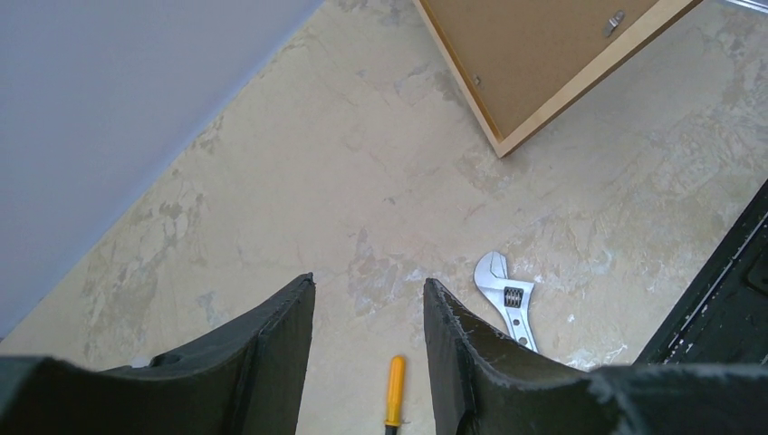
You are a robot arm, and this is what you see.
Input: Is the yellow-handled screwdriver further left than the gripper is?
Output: No.
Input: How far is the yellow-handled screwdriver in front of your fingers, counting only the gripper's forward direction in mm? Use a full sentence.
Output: For the fingertips to be even with the yellow-handled screwdriver, the arm must advance 94 mm.
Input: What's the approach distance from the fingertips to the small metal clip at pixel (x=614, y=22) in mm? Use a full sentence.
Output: The gripper's remaining advance to be level with the small metal clip at pixel (x=614, y=22) is 236 mm.
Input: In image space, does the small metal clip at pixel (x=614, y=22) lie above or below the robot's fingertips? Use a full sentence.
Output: In the image, the small metal clip at pixel (x=614, y=22) is above the robot's fingertips.
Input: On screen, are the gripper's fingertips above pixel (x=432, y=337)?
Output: Yes.
